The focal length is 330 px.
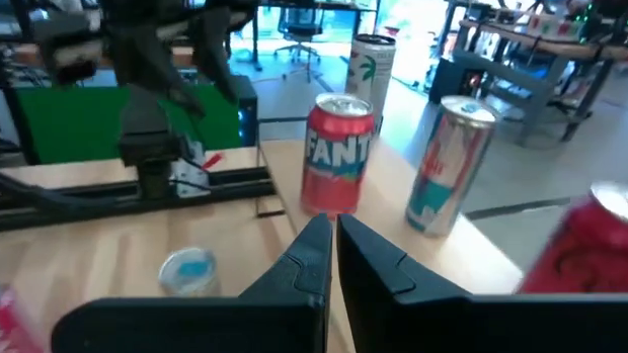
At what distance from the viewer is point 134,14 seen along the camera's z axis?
0.253m

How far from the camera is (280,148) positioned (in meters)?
0.476

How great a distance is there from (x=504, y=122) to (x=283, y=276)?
3.823 metres

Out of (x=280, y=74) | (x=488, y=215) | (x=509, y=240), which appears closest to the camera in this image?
(x=509, y=240)

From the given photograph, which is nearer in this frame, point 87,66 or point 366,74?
point 87,66

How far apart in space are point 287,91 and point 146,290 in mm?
3266

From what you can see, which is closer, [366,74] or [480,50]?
[366,74]

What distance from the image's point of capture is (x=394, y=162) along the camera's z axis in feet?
1.544

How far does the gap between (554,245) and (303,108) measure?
3009 millimetres

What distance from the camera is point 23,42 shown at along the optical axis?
130.2cm

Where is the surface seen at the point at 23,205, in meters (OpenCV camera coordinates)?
(-0.456, 0.046, 0.508)

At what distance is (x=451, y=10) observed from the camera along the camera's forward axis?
12.054ft

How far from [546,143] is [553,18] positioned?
1.054 metres

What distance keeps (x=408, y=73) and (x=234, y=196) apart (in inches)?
155.97

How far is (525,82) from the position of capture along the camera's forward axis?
2.915m

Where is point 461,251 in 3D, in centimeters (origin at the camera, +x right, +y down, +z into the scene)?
(14.7, 7.5, 33.1)

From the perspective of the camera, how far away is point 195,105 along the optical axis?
0.864 ft

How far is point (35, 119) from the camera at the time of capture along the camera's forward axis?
4.318 feet

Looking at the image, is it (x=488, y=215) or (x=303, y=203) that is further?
(x=488, y=215)

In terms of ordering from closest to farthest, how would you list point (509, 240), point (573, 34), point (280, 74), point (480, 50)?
point (509, 240) < point (573, 34) < point (480, 50) < point (280, 74)

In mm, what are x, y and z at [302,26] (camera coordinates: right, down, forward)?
(-140, -1795, 3925)

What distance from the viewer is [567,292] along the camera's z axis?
0.218 meters

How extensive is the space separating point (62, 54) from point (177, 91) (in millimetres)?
79
